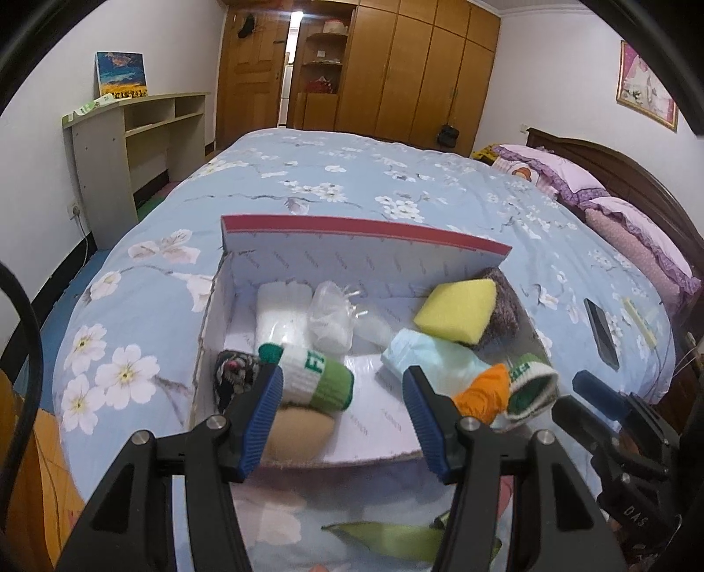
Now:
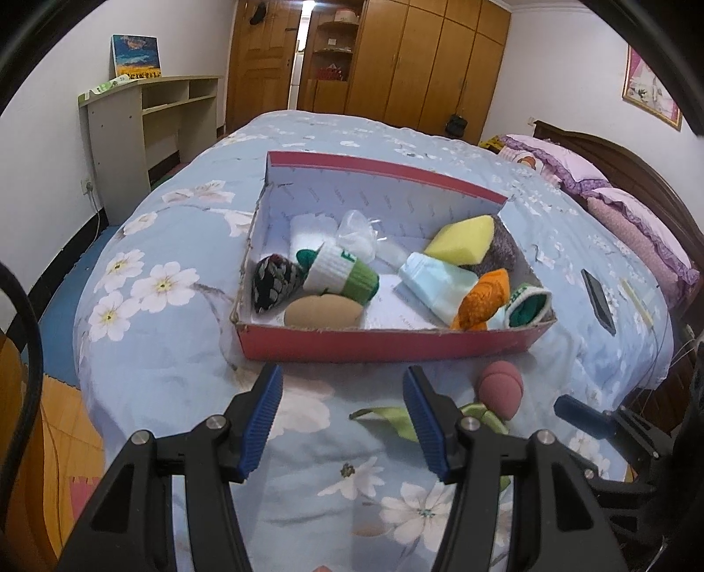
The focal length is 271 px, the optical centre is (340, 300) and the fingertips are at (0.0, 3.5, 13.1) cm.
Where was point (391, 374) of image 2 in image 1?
[367, 481]
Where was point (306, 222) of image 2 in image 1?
[275, 292]
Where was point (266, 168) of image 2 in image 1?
[223, 235]
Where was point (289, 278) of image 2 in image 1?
[252, 380]
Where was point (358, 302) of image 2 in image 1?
[329, 416]
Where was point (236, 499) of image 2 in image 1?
out of view
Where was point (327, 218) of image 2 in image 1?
[299, 285]
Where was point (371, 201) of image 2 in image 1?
[350, 263]
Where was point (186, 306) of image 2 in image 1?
[148, 404]
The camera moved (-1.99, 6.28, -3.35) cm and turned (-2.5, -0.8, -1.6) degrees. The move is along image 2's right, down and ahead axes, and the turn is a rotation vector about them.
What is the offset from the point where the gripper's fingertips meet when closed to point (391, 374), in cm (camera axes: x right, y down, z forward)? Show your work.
In image 1: (367, 481)
Lens distortion: too large to triangulate
Depth: about 19.5 cm
Right of the camera: about 3.9 cm
Down from the camera: about 5.6 cm
Offset = (right, down, depth) - fingertips = (3.9, 5.6, 19.5) - (0.0, 3.5, 13.1) = (3.9, 2.1, 6.4) cm
Between the fingers? no
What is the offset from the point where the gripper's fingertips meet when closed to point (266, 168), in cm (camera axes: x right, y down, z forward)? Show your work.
In image 1: (223, 235)
Lens distortion: too large to triangulate
Depth: about 23.1 cm
Right of the camera: about -7.0 cm
Down from the camera: about -12.6 cm
Offset = (right, down, depth) - fingertips = (-7.0, -12.6, 23.1) - (0.0, 3.5, 13.1) = (-7.0, -16.1, 10.0) cm
Between the fingers? no
